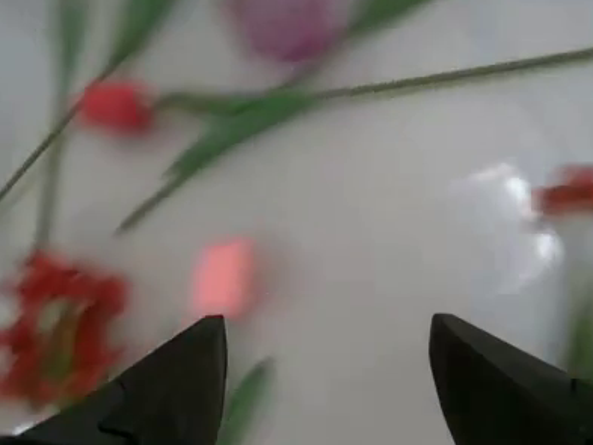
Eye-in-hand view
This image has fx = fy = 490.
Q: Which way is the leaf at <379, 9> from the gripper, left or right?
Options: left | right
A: right
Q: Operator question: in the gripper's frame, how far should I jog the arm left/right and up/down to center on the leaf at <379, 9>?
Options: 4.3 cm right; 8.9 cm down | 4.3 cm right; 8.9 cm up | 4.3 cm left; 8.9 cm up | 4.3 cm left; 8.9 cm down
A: 4.3 cm right; 8.9 cm up
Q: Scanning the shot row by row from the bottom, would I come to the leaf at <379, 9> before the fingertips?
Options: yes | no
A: no
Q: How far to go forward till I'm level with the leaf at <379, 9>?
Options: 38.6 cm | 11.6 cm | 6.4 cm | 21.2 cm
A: 21.2 cm
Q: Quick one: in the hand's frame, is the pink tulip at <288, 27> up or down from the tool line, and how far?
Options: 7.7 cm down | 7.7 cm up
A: 7.7 cm up
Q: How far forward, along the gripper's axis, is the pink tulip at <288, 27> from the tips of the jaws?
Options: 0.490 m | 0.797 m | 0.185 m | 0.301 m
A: 0.185 m
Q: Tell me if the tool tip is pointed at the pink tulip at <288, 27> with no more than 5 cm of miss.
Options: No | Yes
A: No
